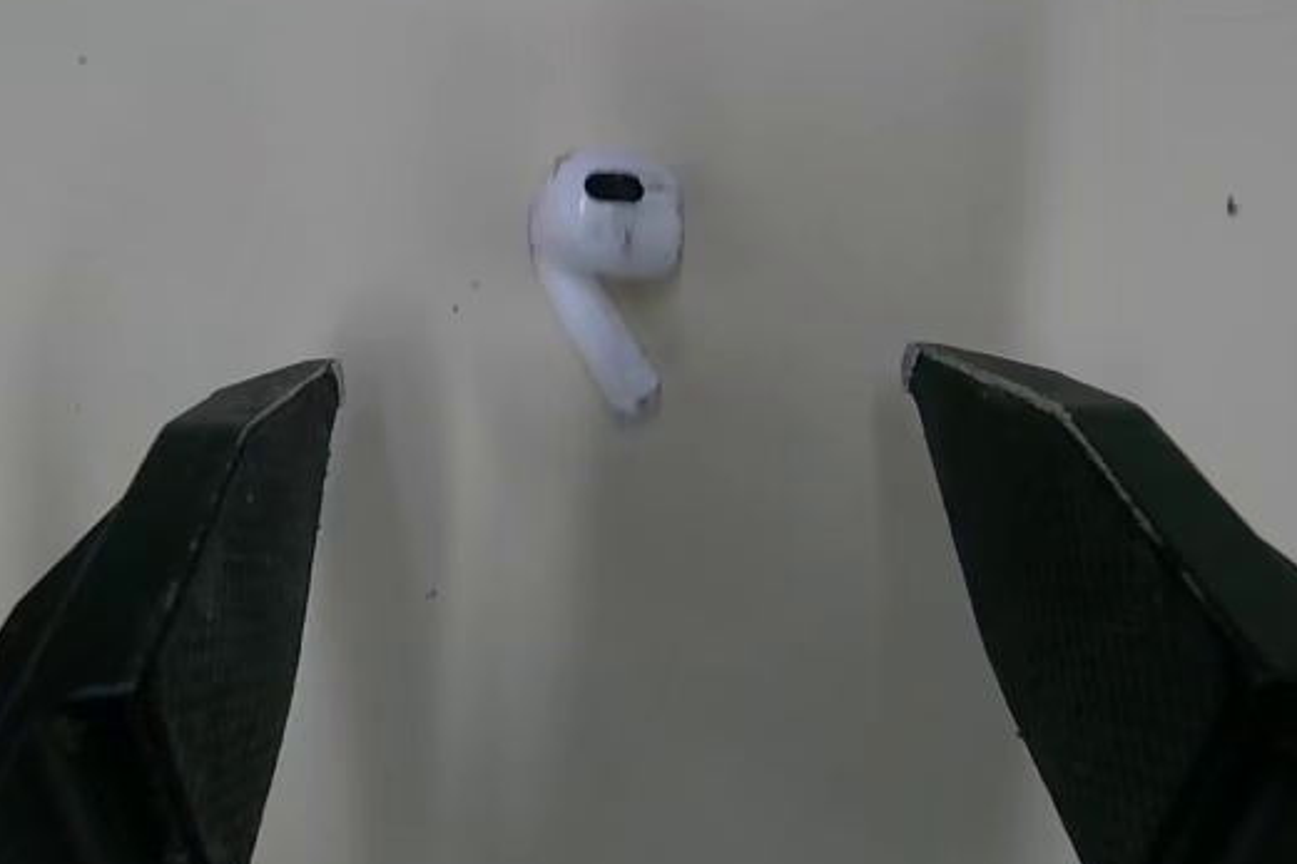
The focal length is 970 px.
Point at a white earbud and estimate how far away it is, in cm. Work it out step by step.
Location: (608, 210)
Opposite edges: (606, 153), (606, 397)
Size in pixels = 397 - 153 = 244 px
True size ~ 2.8 cm
Depth = focal length * true size / size in pixels = 970 * 2.8 / 244 = 11.1 cm
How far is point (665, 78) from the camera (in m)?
0.111
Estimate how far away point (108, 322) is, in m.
0.115
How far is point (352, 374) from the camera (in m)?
0.115
